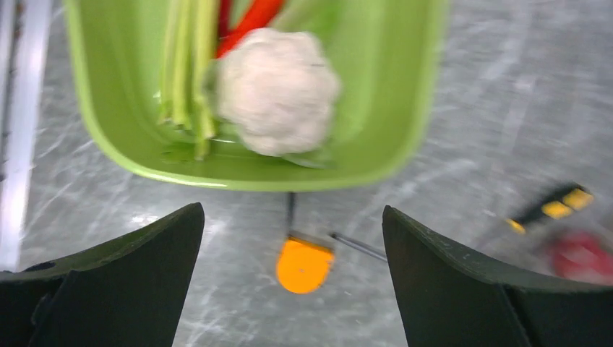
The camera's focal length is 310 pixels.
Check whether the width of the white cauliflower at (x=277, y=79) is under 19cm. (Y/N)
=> Y
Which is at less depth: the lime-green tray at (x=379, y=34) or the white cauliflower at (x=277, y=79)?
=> white cauliflower
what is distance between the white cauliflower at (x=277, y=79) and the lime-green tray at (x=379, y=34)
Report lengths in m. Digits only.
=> 0.151
